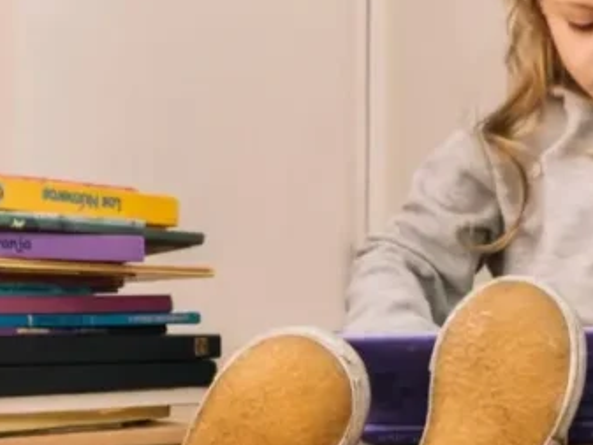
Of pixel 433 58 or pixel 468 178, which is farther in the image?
pixel 433 58

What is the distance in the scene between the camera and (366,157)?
3.11 m

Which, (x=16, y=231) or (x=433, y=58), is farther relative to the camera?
(x=433, y=58)

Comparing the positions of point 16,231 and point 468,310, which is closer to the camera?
point 468,310

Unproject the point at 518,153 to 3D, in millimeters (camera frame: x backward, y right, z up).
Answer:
(-1346, 171, 53)

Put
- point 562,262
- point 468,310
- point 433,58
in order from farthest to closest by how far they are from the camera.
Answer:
point 433,58
point 562,262
point 468,310

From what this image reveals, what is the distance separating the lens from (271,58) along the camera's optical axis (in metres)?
2.95

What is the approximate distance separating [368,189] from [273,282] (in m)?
0.29

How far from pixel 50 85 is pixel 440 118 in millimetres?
729

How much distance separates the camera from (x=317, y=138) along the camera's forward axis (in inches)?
119

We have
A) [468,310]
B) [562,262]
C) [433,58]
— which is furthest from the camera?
[433,58]

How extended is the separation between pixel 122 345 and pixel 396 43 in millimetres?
1684

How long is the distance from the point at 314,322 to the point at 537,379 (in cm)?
196

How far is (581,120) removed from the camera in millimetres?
1329

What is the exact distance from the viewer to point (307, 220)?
3.00m

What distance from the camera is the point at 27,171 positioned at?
8.75 ft

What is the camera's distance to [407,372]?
1.12 metres

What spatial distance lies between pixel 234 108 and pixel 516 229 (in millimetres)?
1572

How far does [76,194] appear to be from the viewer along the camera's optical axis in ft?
4.88

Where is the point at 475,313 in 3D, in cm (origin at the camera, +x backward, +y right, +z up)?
(-100, 10, -5)

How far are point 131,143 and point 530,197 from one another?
151cm

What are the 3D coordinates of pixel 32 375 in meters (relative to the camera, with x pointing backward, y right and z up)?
(-1.42, -0.21, -0.12)

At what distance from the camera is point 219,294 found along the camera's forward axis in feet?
9.44
